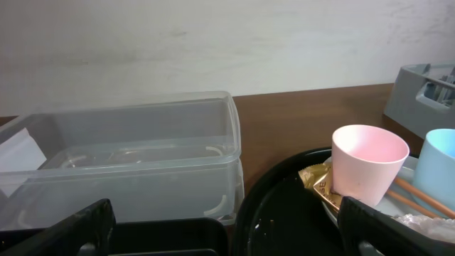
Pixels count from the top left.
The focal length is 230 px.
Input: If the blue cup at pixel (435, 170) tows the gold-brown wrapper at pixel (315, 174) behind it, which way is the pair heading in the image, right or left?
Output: Right
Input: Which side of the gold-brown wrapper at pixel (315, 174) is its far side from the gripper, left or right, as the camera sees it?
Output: Right
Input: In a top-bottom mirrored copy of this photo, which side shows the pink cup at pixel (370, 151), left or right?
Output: Right
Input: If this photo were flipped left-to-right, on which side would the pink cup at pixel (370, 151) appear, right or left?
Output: Left
